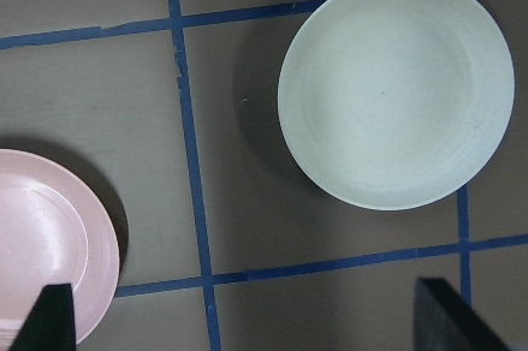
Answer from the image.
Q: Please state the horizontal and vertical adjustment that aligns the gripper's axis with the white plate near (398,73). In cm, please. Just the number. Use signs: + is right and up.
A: (16.1, 3.7)
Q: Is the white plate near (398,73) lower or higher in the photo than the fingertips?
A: higher
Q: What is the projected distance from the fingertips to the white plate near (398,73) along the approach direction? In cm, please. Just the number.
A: 33.5
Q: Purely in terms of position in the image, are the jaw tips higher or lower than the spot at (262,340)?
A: higher
